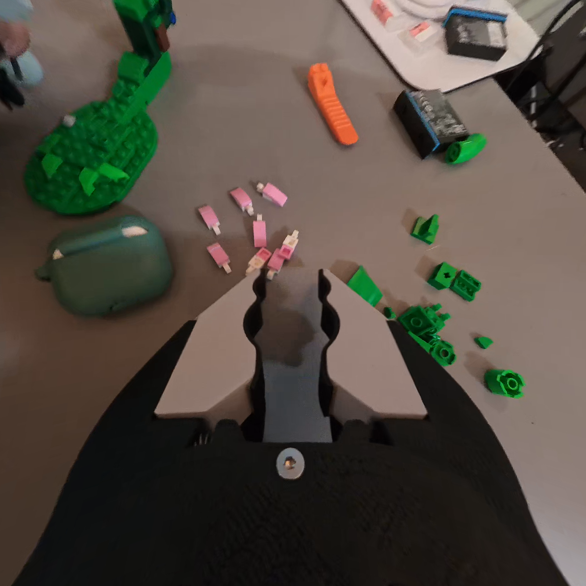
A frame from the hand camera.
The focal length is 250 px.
[request] Which is more close to camera, point [545, 276] or point [91, 426]?
[reply] point [91, 426]
[request] Which is more close to camera, point [25, 441] or point [510, 291]?
[reply] point [25, 441]
[request] Which is more close to camera, point [466, 132] or point [389, 406]?
[reply] point [389, 406]
[request] From this vantage point, how far off is point [489, 186]? Use centimetres. Round it.
[reply] 20
